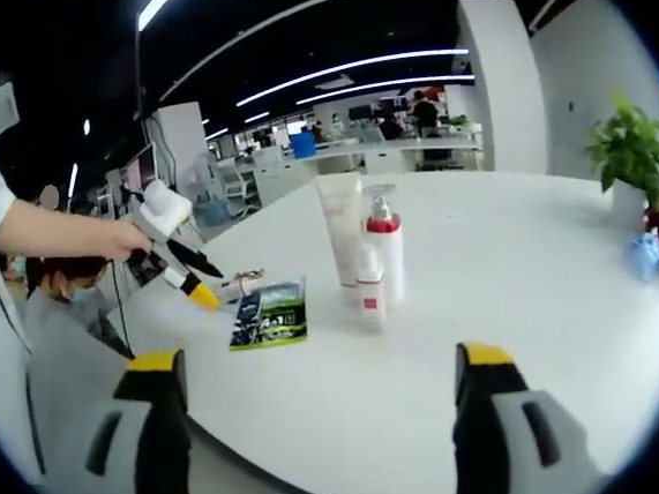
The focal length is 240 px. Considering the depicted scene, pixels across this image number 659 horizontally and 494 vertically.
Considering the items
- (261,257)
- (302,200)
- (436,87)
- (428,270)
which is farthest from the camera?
(436,87)

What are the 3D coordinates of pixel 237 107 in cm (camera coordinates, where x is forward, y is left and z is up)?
(462.1, 211.0, 321.7)

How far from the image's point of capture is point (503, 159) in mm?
1934

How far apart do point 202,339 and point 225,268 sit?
23.7 centimetres

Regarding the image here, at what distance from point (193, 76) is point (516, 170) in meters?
4.914

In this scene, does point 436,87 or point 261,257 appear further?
point 436,87

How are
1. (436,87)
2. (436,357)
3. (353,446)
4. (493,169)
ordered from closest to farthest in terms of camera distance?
1. (353,446)
2. (436,357)
3. (493,169)
4. (436,87)

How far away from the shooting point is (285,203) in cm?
95.6

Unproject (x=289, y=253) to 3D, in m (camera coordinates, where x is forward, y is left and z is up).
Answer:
(0.538, 0.091, -0.014)

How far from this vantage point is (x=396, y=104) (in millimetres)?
4128

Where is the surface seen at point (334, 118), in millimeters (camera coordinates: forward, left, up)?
(4919, -126, 2907)

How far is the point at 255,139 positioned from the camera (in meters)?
4.896

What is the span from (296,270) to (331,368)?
0.242 meters

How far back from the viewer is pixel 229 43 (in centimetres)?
214.5

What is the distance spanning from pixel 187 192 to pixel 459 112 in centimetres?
644.0

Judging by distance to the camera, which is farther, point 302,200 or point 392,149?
point 392,149

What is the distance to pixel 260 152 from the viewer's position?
3.032 m

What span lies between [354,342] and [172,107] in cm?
519.5

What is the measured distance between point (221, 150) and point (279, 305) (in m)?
5.763

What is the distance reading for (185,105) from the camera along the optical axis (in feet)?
11.836

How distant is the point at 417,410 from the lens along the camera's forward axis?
0.180m

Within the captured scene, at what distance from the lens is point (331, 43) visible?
2964 mm

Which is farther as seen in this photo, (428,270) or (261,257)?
(261,257)
